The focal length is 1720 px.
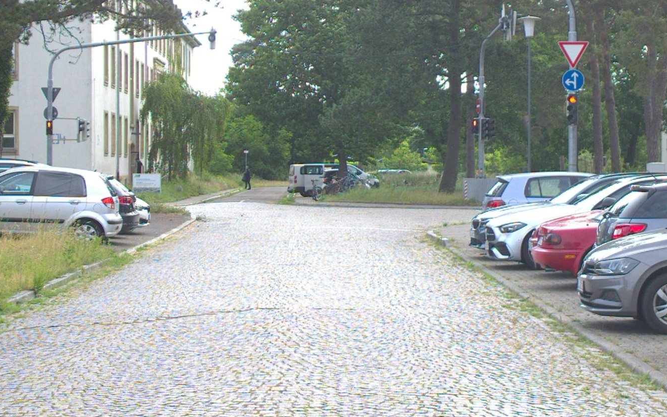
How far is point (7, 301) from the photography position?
1868 cm

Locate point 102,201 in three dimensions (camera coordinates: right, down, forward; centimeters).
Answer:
(-421, -13, 3118)

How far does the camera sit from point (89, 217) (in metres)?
31.2

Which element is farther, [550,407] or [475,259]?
[475,259]

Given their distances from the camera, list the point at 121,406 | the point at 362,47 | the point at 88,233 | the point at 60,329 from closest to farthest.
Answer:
the point at 121,406 → the point at 60,329 → the point at 88,233 → the point at 362,47

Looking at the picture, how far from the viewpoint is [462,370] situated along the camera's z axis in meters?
13.0

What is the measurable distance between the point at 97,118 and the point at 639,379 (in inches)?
2331

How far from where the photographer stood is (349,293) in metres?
20.1

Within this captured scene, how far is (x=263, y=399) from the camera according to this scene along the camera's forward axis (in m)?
11.1

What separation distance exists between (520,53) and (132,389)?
61.2m

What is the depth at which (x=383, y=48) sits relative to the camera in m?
75.8

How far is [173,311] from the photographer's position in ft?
58.1

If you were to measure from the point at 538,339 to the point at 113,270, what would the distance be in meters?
10.8

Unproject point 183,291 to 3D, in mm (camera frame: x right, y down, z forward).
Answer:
(-1796, 994, 20542)

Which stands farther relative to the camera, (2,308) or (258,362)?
(2,308)

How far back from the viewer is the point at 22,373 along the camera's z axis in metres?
12.7

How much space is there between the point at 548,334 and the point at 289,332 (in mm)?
2658

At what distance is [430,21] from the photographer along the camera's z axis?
2982 inches

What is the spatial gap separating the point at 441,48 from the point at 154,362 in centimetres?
6077

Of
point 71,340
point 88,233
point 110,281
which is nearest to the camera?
point 71,340

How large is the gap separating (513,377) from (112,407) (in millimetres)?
3340

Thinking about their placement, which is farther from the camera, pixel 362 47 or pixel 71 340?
pixel 362 47

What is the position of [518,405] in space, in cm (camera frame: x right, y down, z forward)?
(120, 127, 1115)
